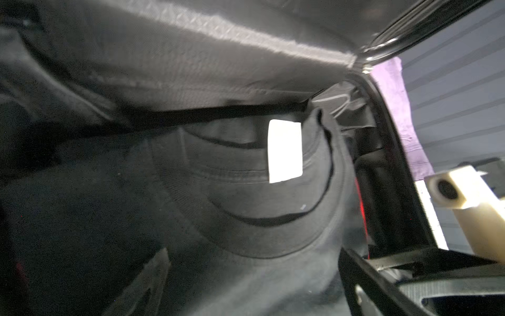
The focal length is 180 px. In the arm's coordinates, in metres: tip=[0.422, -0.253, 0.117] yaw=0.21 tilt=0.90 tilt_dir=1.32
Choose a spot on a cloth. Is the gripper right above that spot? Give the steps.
Cloth: pixel (179, 191)
Spot straight below the gripper: (234, 254)
Gap right in the picture ~ -0.036 m
Gap up in the picture ~ 0.034 m
Picture right, in the arm's axes = (cos(yaw), sin(yaw)) = (cos(0.21), sin(0.21)) = (0.978, 0.208)
Picture up, in the arm's axes = (-sin(yaw), cos(yaw)) = (-0.208, 0.978)
Move = gap right * picture right + gap up * picture up = -0.036 * (0.978, 0.208) + 0.034 * (-0.208, 0.978) = (-0.042, 0.026) m
Target = tip + move = (0.422, -0.253) + (-0.042, 0.026) = (0.380, -0.227) m
Distance to move = sqrt((-0.042)**2 + 0.026**2) = 0.049 m
Lined up (within 0.02 m)? 0.049 >= 0.02, so no
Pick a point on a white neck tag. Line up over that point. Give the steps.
White neck tag: pixel (284, 131)
Spot straight below the gripper: (234, 254)
Gap right in the picture ~ 0.038 m
Gap up in the picture ~ 0.084 m
Picture right, in the arm's axes = (cos(yaw), sin(yaw)) = (cos(0.21), sin(0.21)) = (0.978, 0.208)
Picture up, in the arm's axes = (-sin(yaw), cos(yaw)) = (-0.208, 0.978)
Move = gap right * picture right + gap up * picture up = 0.038 * (0.978, 0.208) + 0.084 * (-0.208, 0.978) = (0.020, 0.090) m
Target = tip + move = (0.422, -0.253) + (0.020, 0.090) = (0.442, -0.163) m
Distance to move = sqrt(0.020**2 + 0.090**2) = 0.092 m
Already lined up (within 0.02 m)? 0.092 >= 0.02, so no
